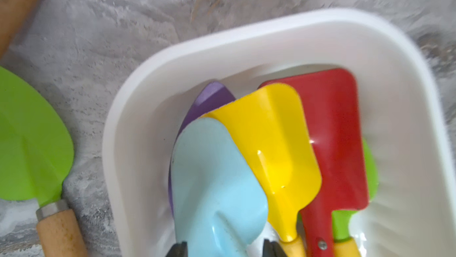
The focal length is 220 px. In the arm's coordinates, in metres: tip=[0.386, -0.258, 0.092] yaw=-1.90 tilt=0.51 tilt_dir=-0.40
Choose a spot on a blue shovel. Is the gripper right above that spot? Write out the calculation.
Blue shovel: at (215, 190)
Going straight down, the gripper lands at: (222, 221)
Offset right in the picture ~ -0.004 m
Offset up in the picture ~ 0.017 m
Picture right, in the arm's axes = (cos(yaw), sin(yaw)) = (cos(-1.90), sin(-1.90)) = (-0.323, -0.946)
Picture up, in the arm's axes = (-sin(yaw), cos(yaw)) = (0.946, -0.323)
Move = offset right * picture right + offset up * picture up = -0.004 * (-0.323, -0.946) + 0.017 * (0.946, -0.323) = (0.017, -0.002) m
Target = tip + move = (0.386, -0.258) + (0.017, -0.002) = (0.403, -0.260) m
Length of the move = sqrt(0.017**2 + (-0.002)**2) = 0.017 m
Lined up (within 0.02 m)? 0.017 < 0.02, so yes
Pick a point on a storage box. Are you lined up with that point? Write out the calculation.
Storage box: at (291, 22)
Going straight down, the gripper lands at: (222, 221)
Offset right in the picture ~ 0.031 m
Offset up in the picture ~ 0.095 m
Picture right, in the arm's axes = (cos(yaw), sin(yaw)) = (cos(-1.90), sin(-1.90)) = (-0.323, -0.946)
Picture up, in the arm's axes = (-sin(yaw), cos(yaw)) = (0.946, -0.323)
Move = offset right * picture right + offset up * picture up = 0.031 * (-0.323, -0.946) + 0.095 * (0.946, -0.323) = (0.080, -0.060) m
Target = tip + move = (0.386, -0.258) + (0.080, -0.060) = (0.466, -0.318) m
Length of the move = sqrt(0.080**2 + (-0.060)**2) = 0.100 m
Lined up (within 0.02 m)? 0.100 >= 0.02, so no
